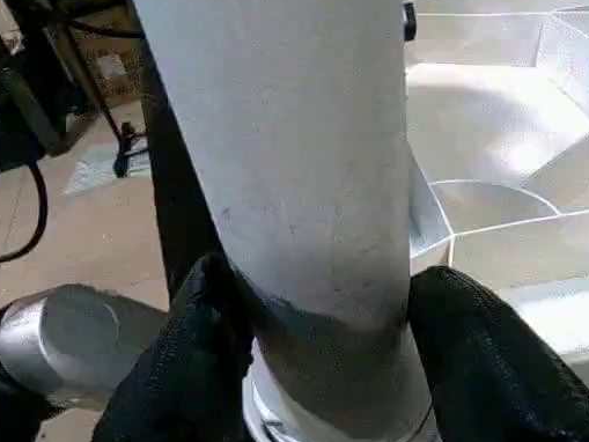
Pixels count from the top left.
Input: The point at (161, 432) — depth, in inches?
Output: 2.5
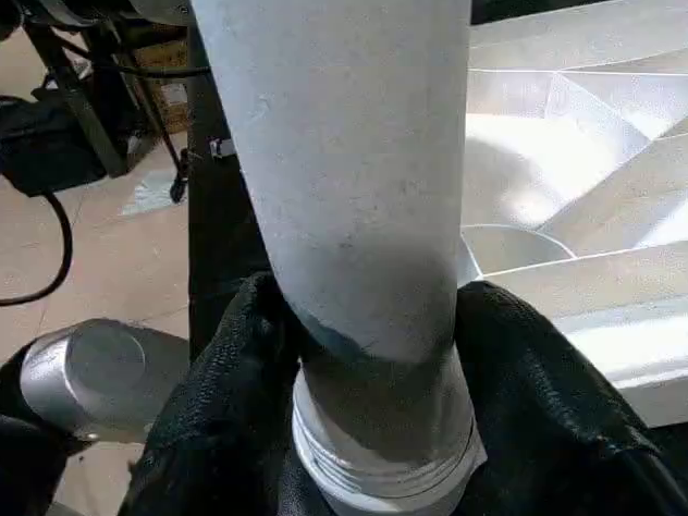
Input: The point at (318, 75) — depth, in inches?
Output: 2.1
